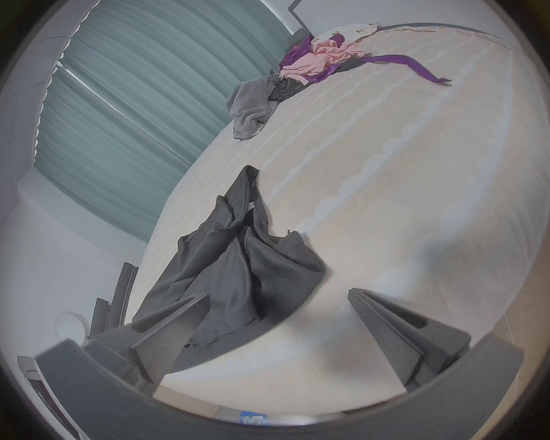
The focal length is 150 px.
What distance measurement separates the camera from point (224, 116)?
1298 mm

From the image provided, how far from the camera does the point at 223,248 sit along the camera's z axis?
0.564ft

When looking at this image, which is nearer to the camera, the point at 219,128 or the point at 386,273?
the point at 386,273

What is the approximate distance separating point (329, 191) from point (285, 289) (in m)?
0.09

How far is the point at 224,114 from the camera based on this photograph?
1.28m

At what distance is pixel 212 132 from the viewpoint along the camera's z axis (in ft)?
4.50

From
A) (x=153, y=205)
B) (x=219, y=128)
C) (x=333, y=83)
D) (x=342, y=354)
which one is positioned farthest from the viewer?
(x=153, y=205)

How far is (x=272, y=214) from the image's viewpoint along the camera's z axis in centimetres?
17.0

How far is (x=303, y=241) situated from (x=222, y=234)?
0.303 feet

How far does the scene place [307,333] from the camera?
8.5cm

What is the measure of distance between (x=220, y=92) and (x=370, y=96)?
1.56 m

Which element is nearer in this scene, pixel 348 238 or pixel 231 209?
pixel 348 238

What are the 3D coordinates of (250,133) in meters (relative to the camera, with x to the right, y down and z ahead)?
(-0.063, -0.225, 0.361)

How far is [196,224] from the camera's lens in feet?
1.06

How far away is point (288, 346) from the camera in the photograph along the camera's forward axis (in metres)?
0.09

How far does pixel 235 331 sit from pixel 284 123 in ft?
1.17

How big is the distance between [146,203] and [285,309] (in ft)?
7.79

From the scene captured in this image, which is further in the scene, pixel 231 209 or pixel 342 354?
pixel 231 209

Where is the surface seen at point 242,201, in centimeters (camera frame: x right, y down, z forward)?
(-4.5, -2.6, 20.6)

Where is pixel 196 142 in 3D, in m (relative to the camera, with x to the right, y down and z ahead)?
(-0.828, -0.815, 1.389)

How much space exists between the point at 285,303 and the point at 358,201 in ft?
0.31

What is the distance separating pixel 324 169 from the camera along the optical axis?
0.497ft

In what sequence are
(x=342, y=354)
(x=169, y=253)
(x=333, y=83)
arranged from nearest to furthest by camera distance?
(x=342, y=354)
(x=333, y=83)
(x=169, y=253)
